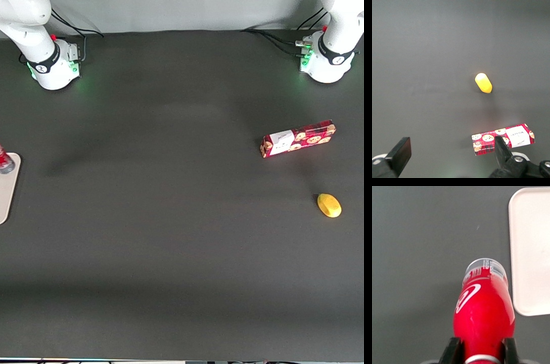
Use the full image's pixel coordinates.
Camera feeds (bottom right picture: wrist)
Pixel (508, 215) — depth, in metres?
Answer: roughly 0.460 m
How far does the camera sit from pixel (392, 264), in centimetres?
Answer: roughly 48.7 cm
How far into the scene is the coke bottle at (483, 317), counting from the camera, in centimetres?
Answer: roughly 17.1 cm
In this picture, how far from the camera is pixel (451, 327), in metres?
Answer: roughly 0.510 m
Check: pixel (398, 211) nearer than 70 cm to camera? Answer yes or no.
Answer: yes
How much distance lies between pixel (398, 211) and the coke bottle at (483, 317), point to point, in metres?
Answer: roughly 0.362 m
